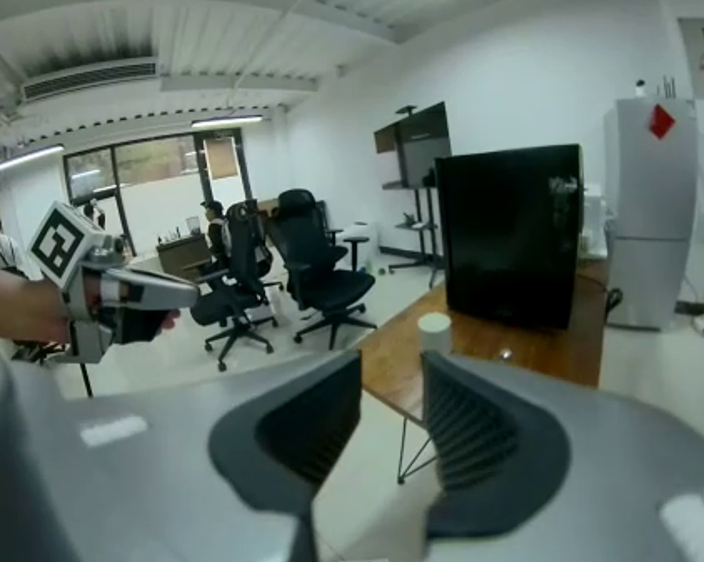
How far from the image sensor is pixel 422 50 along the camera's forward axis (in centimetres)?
190.0

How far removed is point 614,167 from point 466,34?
1.855m

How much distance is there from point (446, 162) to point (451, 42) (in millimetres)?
2349

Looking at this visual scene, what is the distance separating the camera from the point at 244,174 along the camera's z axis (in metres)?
4.875

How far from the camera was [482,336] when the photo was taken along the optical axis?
631mm

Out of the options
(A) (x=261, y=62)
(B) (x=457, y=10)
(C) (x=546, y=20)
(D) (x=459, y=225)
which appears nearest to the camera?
(D) (x=459, y=225)

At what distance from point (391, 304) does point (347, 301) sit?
2.382 ft

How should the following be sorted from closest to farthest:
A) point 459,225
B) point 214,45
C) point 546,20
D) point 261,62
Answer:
1. point 459,225
2. point 546,20
3. point 214,45
4. point 261,62

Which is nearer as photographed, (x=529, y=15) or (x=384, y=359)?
(x=384, y=359)

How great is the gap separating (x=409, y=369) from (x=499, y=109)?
2.286 meters

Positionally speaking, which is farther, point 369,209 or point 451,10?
point 369,209

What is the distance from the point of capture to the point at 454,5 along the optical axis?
1.395 meters

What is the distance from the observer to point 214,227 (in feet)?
8.129

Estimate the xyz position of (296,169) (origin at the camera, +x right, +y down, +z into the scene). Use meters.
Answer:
(-1.219, -2.280, 4.874)

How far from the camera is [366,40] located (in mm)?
2207

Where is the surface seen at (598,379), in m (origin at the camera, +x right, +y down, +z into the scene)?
(0.502, 0.238, 0.377)

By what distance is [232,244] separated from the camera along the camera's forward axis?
1.953 meters

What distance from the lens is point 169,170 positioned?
160.27 inches

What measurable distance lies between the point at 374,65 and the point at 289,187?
3.267 m

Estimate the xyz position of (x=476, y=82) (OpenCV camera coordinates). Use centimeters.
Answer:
(110.7, -180.0, 165.8)

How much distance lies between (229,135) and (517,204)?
18.797 feet

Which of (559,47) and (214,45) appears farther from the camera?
(214,45)

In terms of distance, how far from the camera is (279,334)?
217.4 cm
